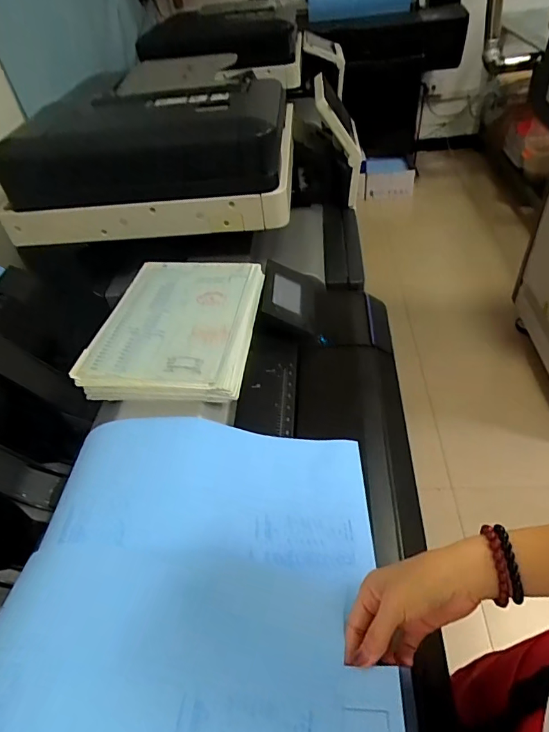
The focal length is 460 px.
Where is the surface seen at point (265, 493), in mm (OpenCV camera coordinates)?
(-11, 158, 565)

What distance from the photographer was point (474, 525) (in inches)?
58.14

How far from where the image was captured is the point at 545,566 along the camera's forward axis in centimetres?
35.3

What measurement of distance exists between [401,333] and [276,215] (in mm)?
1257

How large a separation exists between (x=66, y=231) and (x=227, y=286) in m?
0.479

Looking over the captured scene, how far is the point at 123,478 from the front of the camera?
1.785ft

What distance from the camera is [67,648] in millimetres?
401

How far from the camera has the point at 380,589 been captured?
0.396m

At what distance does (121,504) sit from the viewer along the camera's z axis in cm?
51.9

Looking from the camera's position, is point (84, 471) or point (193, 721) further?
point (84, 471)

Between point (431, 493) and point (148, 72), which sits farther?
point (431, 493)

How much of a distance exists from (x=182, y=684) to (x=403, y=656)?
19.7 cm

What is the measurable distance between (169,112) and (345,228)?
0.531m

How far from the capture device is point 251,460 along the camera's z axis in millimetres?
597

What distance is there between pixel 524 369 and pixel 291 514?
198.8cm

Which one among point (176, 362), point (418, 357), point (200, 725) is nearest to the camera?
point (200, 725)

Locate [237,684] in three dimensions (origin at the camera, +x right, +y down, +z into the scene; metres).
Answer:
(-0.033, 0.283, 0.398)

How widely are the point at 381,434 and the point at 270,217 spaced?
1.792ft

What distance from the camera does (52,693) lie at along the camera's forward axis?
0.378 m

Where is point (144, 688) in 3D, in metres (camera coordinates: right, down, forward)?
(-0.112, 0.276, 0.385)

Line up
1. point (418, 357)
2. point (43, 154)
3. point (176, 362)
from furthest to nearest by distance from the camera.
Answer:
point (418, 357), point (43, 154), point (176, 362)

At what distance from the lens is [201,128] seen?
99.7 cm
